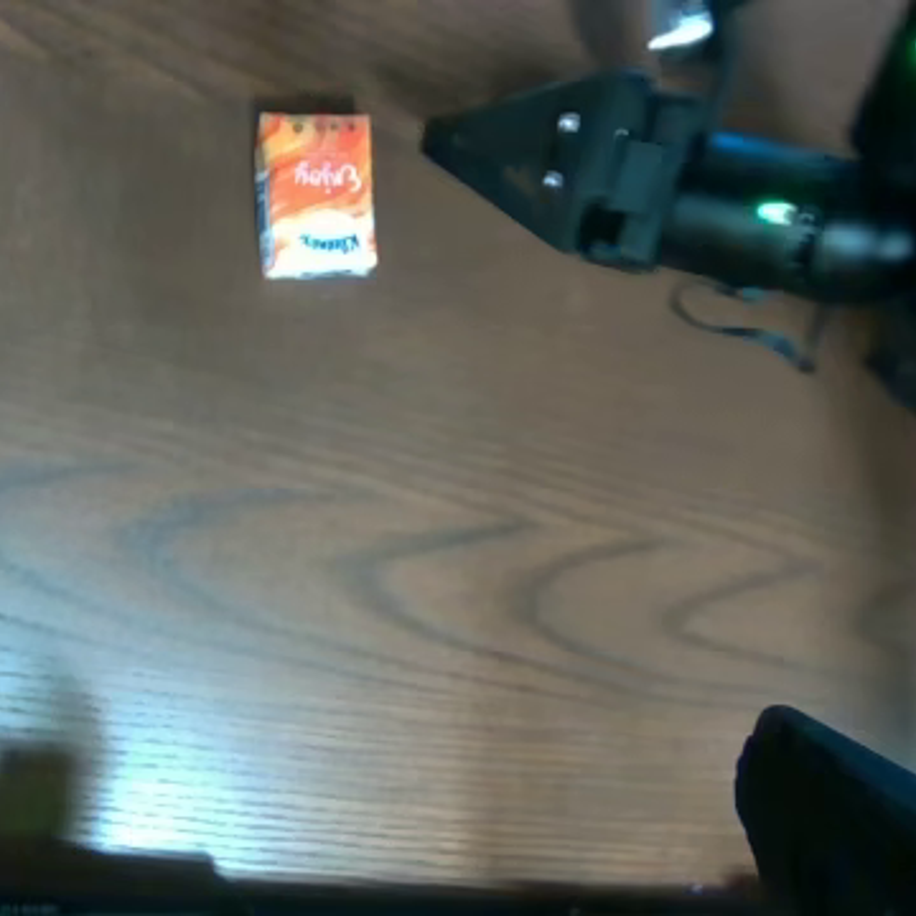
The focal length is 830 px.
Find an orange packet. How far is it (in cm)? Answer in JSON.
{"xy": [316, 204], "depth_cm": 38.9}
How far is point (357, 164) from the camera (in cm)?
39.1
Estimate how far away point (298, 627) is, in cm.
42.4
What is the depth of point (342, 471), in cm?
42.9
